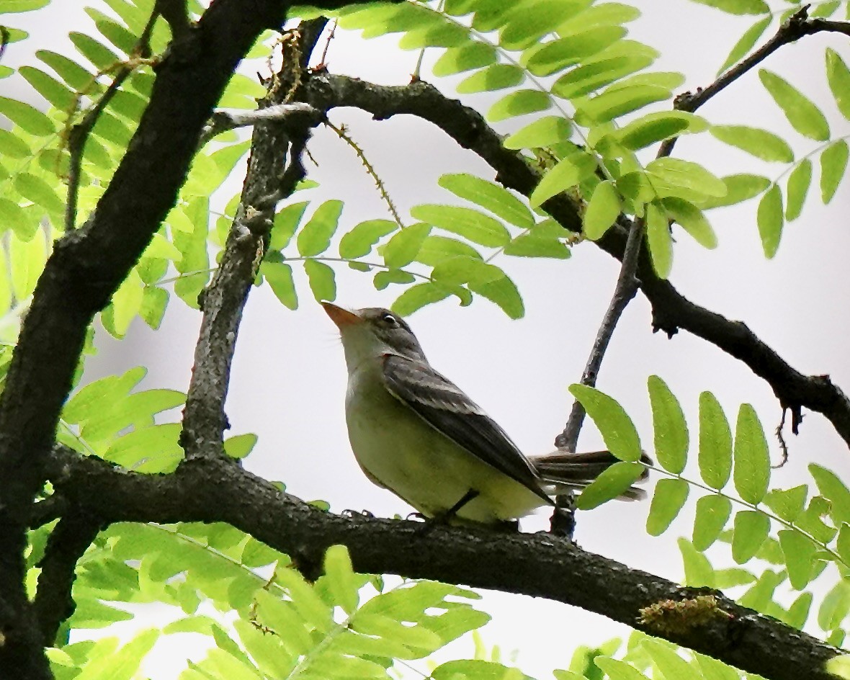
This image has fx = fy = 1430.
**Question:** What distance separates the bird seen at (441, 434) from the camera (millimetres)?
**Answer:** 501 millimetres

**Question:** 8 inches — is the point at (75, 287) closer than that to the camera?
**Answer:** Nope

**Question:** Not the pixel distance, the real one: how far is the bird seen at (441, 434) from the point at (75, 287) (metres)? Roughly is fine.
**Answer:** 0.19 metres

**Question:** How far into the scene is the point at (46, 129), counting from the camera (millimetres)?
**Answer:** 433 millimetres

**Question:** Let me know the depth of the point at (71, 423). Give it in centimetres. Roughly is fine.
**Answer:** 44 centimetres

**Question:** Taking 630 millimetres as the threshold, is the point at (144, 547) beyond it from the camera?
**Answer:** Nope

